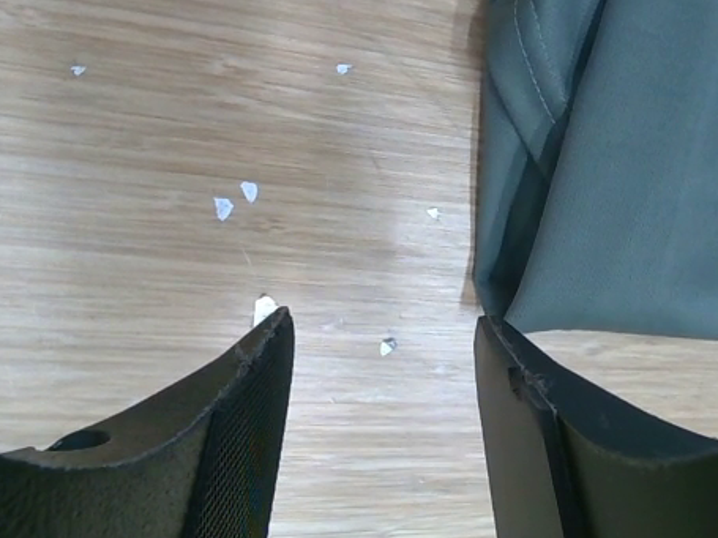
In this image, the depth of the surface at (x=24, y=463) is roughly 1.7 inches.
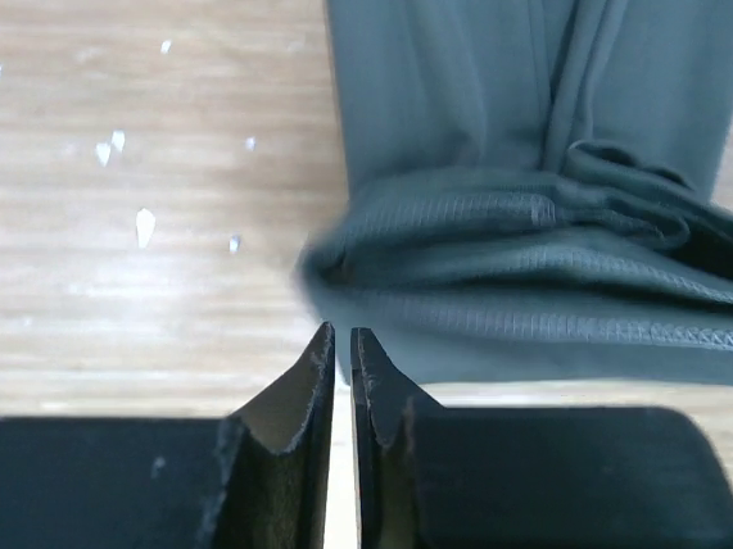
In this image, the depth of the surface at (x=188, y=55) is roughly 9.5 inches.
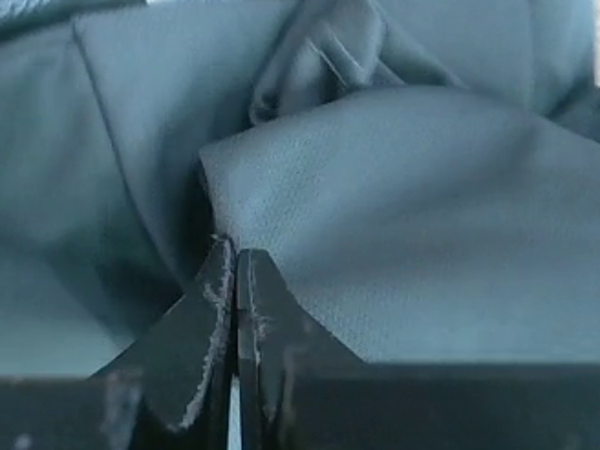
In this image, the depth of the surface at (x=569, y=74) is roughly 10.0 inches.
